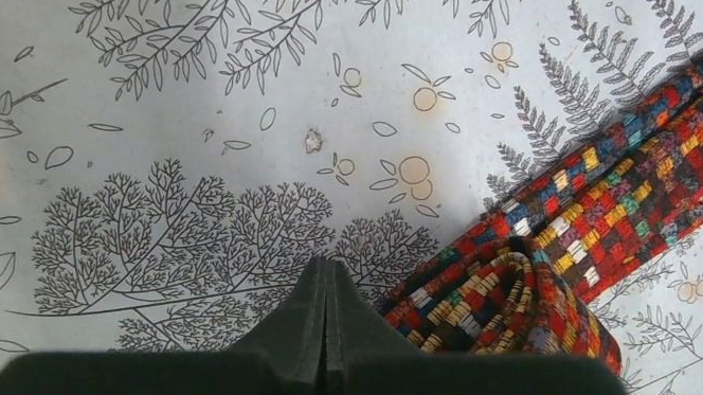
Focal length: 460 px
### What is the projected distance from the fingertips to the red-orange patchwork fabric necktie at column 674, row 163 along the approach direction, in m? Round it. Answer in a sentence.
The axial distance from the jaws to the red-orange patchwork fabric necktie at column 674, row 163 is 0.05 m.

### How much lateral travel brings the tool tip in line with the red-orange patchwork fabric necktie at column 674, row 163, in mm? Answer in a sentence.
The left-right offset of the red-orange patchwork fabric necktie at column 674, row 163 with respect to the end effector is 135 mm right.

